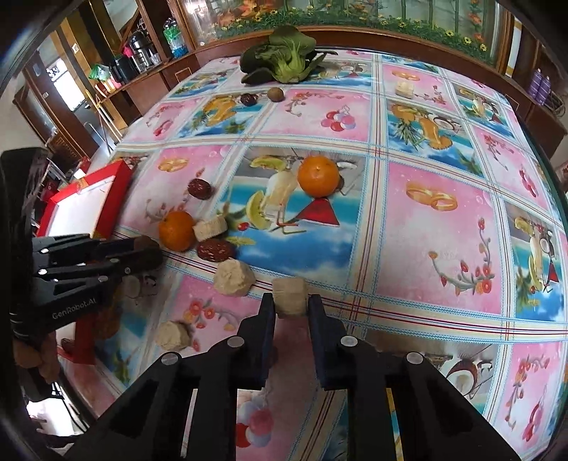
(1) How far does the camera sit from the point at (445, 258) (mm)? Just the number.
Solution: 139
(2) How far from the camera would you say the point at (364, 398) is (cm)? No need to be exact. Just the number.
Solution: 5
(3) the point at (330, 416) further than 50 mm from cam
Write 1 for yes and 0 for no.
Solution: 1
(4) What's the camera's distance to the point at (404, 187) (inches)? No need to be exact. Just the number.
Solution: 7
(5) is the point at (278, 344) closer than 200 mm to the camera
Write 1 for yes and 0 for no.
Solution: 1
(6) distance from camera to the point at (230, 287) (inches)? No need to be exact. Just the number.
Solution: 5
